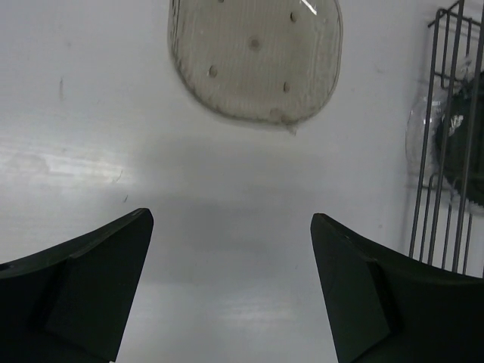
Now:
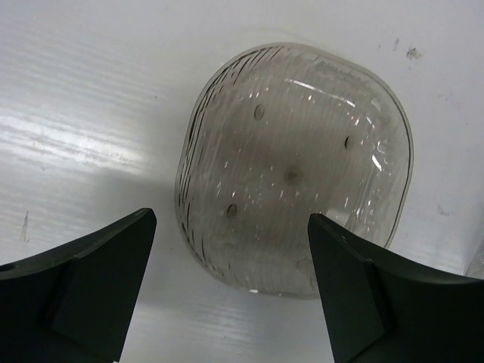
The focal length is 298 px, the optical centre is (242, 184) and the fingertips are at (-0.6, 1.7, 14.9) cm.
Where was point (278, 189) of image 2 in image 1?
[246, 55]
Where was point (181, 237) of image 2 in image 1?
[188, 97]
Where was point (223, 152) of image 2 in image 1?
[198, 25]
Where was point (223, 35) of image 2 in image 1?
out of view
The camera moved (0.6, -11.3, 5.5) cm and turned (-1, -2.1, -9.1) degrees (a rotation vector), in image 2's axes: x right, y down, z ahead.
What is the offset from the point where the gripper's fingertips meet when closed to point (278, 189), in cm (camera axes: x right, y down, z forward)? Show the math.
In image 1: (246, 55)
Lens distortion: small
With the camera's turn undone = (246, 55) rotated by (1, 2.1, 9.1) degrees = (278, 52)
Disparity in y = 52 − 189 = -137 px
Pixels from centre = 52 − 184 = -132 px
Depth = (focal length × move down − pixels from centre × move ahead) ÷ disparity = (298 × (-11.3) − (-132) × 5.5) ÷ (-137) = (-3367.4 − (-726)) ÷ (-137) = -2641.4 ÷ (-137) = 19.3 cm
Right of the camera = (x − centre x) × depth ÷ focal length = (278 − 242) × 19.3 ÷ 298 = 2.3 cm
Down from the camera = (y − centre y) × depth ÷ focal length = (189 − 184) × 19.3 ÷ 298 = 0.3 cm
From the fingertips = (right, down, depth) − fingertips = (2.3, 0.3, 19.3) − (-0.6, 1.7, 14.9) = (2.9, -1.4, 4.4) cm
Between the fingers? no
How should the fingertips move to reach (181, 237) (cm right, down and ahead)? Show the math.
In image 1: (188, 97)
Lens distortion: small
With the camera's turn undone = (188, 97) rotated by (1, 2.1, 9.1) degrees = (214, 85)
Disparity in y = 85 − 237 = -152 px
Pixels from centre = 85 − 184 = -99 px
Depth = (focal length × move down − pixels from centre × move ahead) ÷ disparity = (298 × (-11.3) − (-99) × 5.5) ÷ (-152) = (-3367.4 − (-544.5)) ÷ (-152) = -2822.9 ÷ (-152) = 18.6 cm
Right of the camera = (x − centre x) × depth ÷ focal length = (181 − 242) × 18.6 ÷ 298 = -3.8 cm
Down from the camera = (y − centre y) × depth ÷ focal length = (237 − 184) × 18.6 ÷ 298 = 3.3 cm
From the fingertips = (right, down, depth) − fingertips = (-3.8, 3.3, 18.6) − (-0.6, 1.7, 14.9) = (-3.2, 1.6, 3.7) cm
Between the fingers? no
